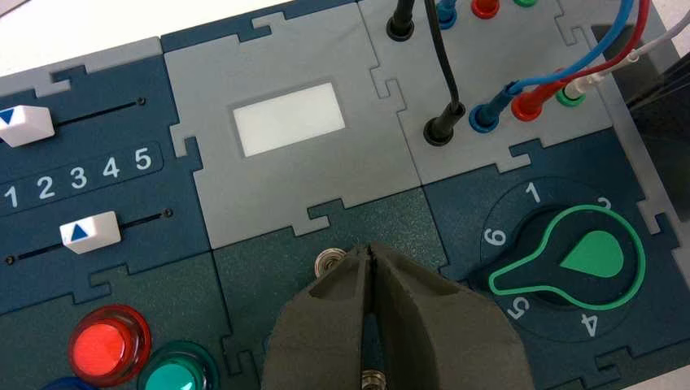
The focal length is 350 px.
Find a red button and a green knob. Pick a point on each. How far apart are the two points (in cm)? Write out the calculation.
Red button: at (106, 345), depth ≈ 14.0 cm
Green knob: at (586, 260), depth ≈ 13.7 cm
Difference in the image plane ≈ 19.3 cm
Depth difference = 14.0 - 13.7 = 0.3 cm
Distance = sqrt(difference in the image plane^2 + depth difference^2) = sqrt(19.3^2 + 0.3^2) = 19.3 cm
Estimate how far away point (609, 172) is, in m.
0.164
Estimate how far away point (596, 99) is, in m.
0.170
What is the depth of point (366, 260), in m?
0.122
